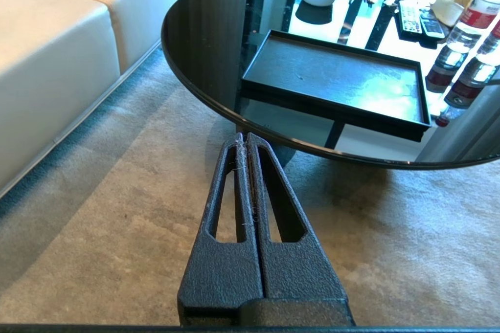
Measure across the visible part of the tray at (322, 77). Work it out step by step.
Physical size ≈ 36.7 cm
Edges: (252, 60), (426, 104)
Apparent size = √((426 − 252)² + (104 − 60)²) = 179 px
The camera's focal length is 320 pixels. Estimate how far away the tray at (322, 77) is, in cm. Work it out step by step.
Distance = focal length × physical size / apparent size = 320 × 36.7 / 179 = 65.6 cm
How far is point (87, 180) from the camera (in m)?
1.048
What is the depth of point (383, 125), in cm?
59.5
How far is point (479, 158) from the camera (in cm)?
53.9
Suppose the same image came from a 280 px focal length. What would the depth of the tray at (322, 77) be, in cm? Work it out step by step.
Distance = focal length × physical size / apparent size = 280 × 36.7 / 179 = 57.4 cm
